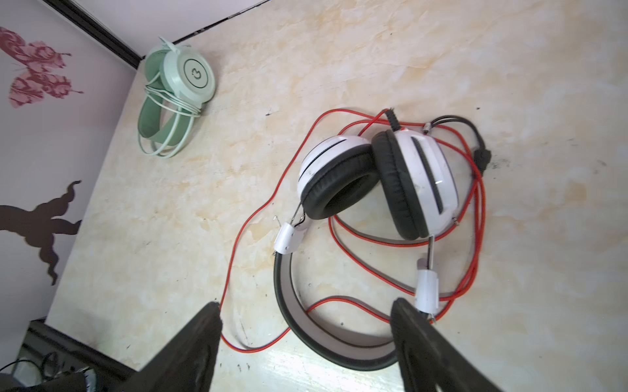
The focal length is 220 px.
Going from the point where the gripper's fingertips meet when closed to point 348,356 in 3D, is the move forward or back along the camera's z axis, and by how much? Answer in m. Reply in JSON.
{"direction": "forward", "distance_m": 0.122}

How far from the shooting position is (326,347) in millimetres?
223

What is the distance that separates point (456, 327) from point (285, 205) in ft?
0.757

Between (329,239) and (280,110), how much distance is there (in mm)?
227

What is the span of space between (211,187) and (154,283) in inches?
7.32

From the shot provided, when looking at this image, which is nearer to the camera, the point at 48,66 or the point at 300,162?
the point at 300,162

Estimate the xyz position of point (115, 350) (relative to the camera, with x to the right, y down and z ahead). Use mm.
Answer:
(-328, 269, 384)

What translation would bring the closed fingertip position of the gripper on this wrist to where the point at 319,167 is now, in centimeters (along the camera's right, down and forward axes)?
(1.5, -6.7, 11.4)

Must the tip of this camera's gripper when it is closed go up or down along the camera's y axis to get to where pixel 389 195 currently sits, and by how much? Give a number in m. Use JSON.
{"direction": "up", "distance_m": 0.043}

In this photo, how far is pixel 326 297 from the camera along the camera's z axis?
0.872ft

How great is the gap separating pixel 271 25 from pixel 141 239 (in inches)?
19.52

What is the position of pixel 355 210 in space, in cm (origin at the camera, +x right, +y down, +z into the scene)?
(6.4, 2.9, 28.0)

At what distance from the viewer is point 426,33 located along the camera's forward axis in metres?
0.313

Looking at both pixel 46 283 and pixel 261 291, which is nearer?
pixel 261 291

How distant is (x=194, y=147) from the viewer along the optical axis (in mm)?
461

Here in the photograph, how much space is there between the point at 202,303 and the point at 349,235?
0.246 metres

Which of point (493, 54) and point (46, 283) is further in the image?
point (46, 283)

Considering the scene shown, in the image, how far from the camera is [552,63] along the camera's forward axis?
0.783 feet

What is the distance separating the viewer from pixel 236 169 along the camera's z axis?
0.390m

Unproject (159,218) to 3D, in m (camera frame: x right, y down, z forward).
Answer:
(-0.288, 0.061, 0.438)

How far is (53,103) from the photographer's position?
573 millimetres

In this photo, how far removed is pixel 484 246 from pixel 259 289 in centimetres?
26.8

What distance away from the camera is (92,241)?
513 mm

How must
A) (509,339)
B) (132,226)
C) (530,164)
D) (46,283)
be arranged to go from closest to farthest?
1. (509,339)
2. (530,164)
3. (132,226)
4. (46,283)

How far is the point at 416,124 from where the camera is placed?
0.278 meters

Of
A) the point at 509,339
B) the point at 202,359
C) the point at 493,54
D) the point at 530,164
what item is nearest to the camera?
the point at 202,359

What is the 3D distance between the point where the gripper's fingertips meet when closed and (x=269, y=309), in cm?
22.6
